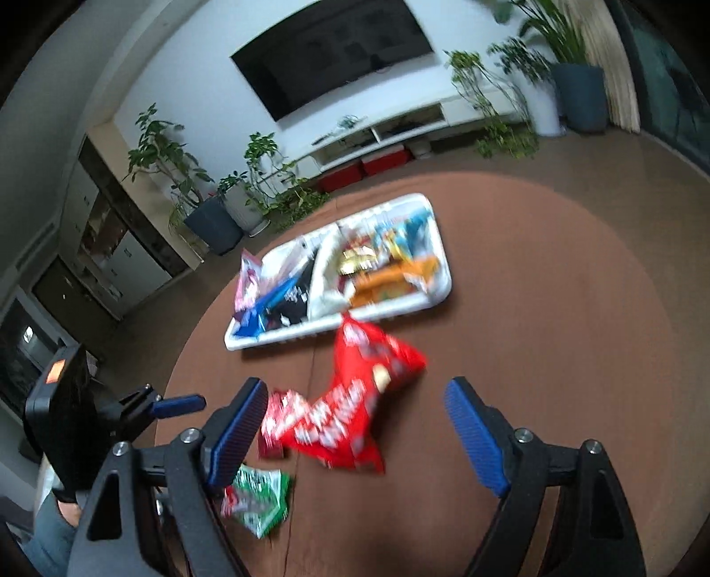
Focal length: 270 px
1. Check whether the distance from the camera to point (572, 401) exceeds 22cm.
no
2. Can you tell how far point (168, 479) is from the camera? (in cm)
about 5.0cm
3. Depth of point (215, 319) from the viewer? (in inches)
about 18.4in
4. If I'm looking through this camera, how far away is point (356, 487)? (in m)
about 0.165m
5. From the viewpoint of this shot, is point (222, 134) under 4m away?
yes
